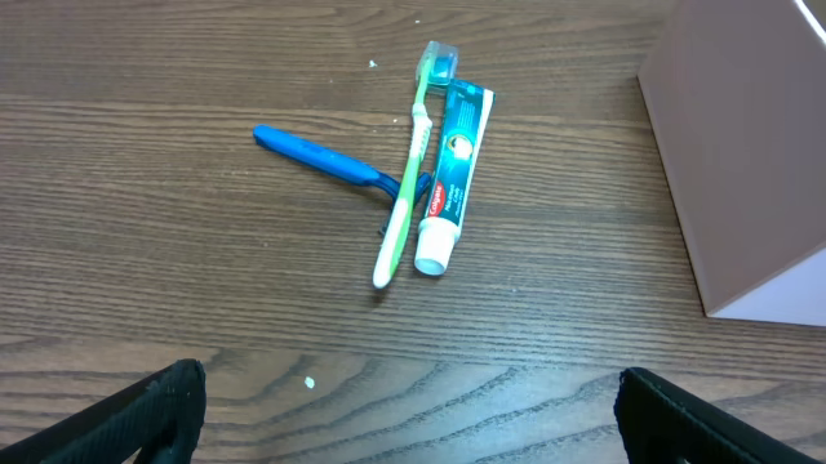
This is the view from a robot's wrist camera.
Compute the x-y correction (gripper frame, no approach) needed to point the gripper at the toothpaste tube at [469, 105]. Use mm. right by 34 mm; up by 30 mm
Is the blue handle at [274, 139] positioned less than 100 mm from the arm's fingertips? no
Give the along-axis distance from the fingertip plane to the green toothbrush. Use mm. 245 mm
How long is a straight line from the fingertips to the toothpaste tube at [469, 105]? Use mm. 201 mm
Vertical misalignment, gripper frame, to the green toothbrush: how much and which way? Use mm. up by 54 mm
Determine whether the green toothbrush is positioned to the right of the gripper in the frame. yes
